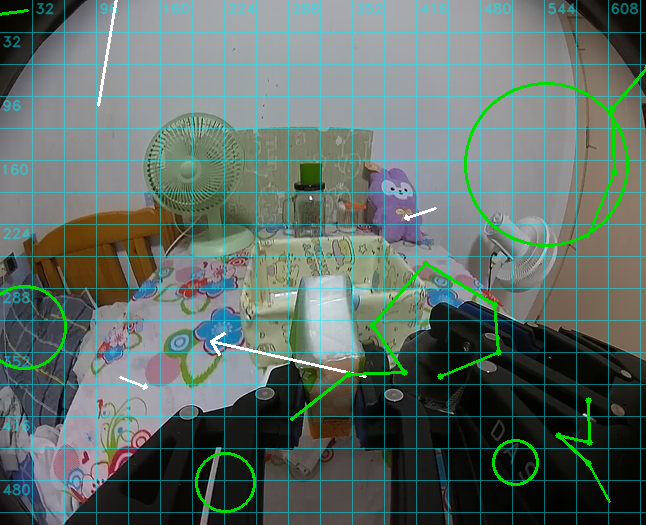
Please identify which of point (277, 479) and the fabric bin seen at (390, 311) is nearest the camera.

Point (277, 479).

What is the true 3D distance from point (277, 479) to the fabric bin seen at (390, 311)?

Around 0.200 meters.

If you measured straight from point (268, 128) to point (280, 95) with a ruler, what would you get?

Around 0.099 meters.

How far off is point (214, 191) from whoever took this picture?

Around 0.424 meters.

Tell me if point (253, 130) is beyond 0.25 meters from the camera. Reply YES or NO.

YES.

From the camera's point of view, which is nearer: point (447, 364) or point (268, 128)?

Point (447, 364).

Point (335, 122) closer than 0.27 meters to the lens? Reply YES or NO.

NO.

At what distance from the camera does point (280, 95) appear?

Around 0.504 meters.

